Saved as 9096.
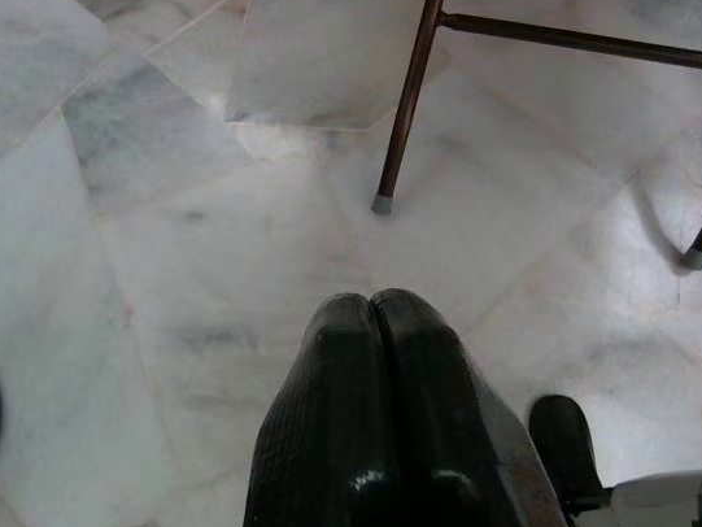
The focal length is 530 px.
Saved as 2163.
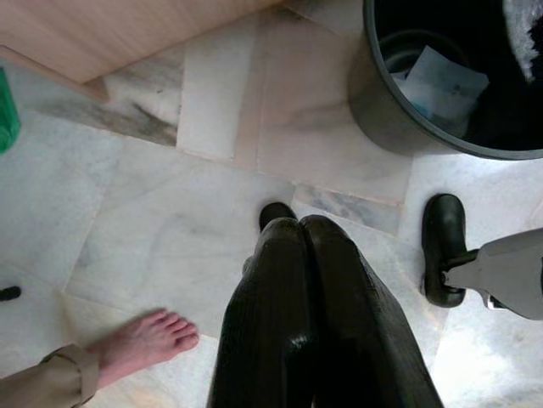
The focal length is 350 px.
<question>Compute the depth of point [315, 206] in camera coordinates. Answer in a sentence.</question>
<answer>The distance from the camera to point [315, 206] comes out to 0.621 m.</answer>
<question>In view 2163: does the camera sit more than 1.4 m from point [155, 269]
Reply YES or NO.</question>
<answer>NO.</answer>
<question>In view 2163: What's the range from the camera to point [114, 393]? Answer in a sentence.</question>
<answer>By my estimate, point [114, 393] is 0.645 m from the camera.</answer>
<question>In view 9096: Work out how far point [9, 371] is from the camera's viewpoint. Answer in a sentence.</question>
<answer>The distance between the lens and point [9, 371] is 0.669 m.</answer>
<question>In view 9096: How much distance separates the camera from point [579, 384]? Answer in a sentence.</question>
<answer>Measured from the camera, point [579, 384] is 0.647 m away.</answer>
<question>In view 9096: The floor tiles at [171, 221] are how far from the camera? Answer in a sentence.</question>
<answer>Relative to the camera, the floor tiles at [171, 221] sit at a depth of 0.713 m.</answer>
